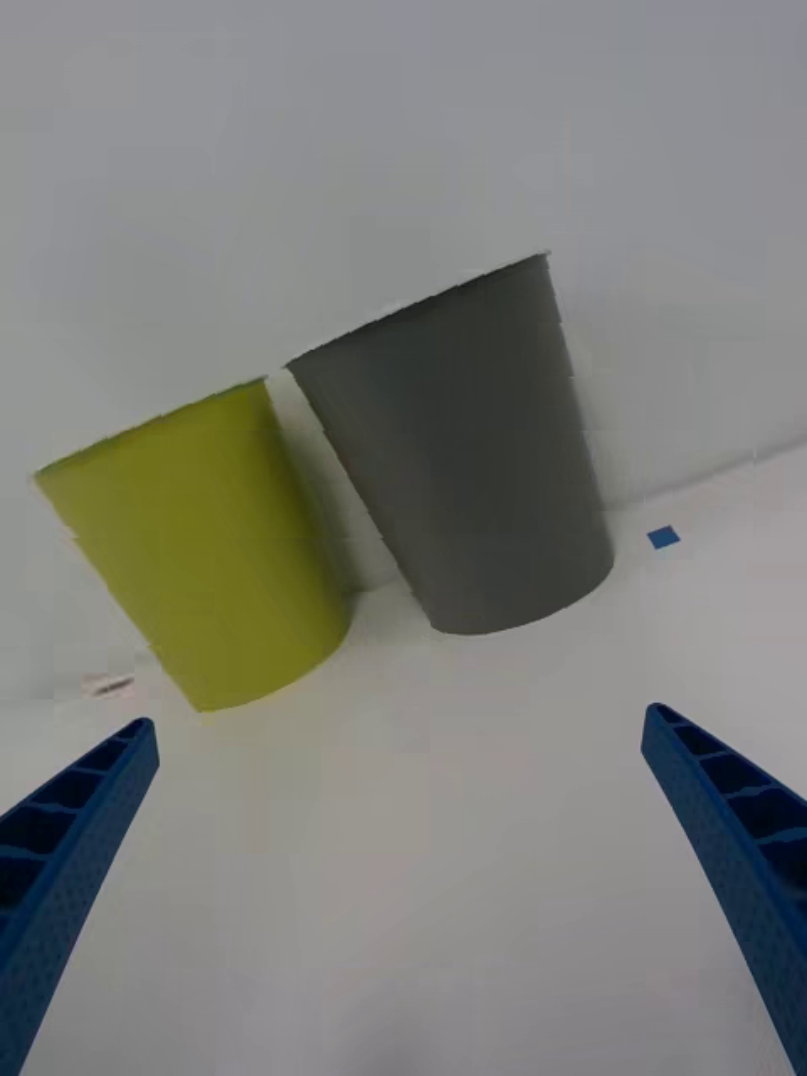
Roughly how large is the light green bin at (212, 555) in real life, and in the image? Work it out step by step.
Actual size ≈ 22.7 cm
Edges: (146, 424), (283, 687)
Size in pixels = √((283 − 146)² + (687 − 424)²) = 297 px
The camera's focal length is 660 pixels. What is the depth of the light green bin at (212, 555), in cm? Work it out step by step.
Distance from the camera = focal length × actual size / size in pixels = 660 × 22.7 / 297 = 50.4 cm
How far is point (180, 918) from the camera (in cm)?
32.1
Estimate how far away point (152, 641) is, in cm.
53.0
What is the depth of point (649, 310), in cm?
55.8
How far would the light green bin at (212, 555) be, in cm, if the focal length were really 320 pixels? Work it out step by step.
Distance from the camera = focal length × actual size / size in pixels = 320 × 22.7 / 297 = 24.5 cm
